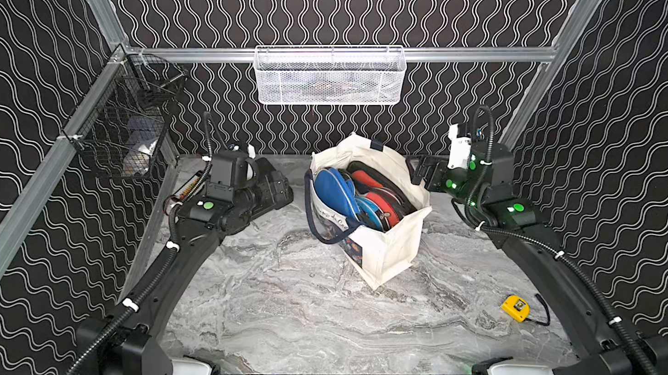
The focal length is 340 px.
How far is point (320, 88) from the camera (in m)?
0.901
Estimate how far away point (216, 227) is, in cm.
54.3
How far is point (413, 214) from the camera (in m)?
0.768
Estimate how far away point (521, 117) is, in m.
1.100
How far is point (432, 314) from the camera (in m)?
0.883
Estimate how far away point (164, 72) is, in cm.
101.8
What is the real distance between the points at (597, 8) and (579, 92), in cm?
19.5
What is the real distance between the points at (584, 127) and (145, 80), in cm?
120.3
